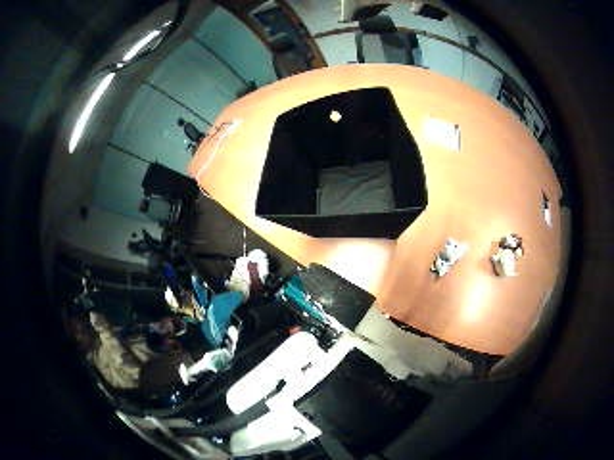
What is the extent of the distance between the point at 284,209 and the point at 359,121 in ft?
1.03

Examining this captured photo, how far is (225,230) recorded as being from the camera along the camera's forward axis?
221.3 centimetres

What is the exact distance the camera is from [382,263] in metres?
0.40

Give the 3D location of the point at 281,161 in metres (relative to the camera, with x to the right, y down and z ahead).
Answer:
(-0.058, -0.158, 0.339)

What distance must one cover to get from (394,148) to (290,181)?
28.8 centimetres

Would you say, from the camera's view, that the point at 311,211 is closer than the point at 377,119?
No

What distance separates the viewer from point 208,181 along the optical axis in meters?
1.09

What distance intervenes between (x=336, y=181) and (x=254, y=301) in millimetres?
1144

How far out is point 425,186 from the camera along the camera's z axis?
143 mm

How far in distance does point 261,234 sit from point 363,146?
53.8 centimetres

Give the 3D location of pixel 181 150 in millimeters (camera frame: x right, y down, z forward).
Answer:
(-4486, -2744, 3812)

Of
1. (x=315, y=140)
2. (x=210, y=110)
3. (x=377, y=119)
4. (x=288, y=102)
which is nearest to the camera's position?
(x=377, y=119)

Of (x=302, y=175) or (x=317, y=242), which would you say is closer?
(x=302, y=175)

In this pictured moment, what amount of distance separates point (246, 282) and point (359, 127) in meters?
1.30

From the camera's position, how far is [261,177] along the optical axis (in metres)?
0.28

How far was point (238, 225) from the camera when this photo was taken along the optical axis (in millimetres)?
2079

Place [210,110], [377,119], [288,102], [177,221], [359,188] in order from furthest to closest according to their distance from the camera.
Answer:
[210,110] > [177,221] > [288,102] > [359,188] > [377,119]

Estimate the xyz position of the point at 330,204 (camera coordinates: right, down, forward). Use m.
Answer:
(0.096, -0.077, 0.511)

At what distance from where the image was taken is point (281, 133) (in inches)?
13.25

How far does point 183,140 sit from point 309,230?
6.36 meters

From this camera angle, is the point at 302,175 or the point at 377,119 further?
the point at 302,175

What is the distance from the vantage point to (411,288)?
0.34 m

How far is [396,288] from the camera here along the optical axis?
0.36m
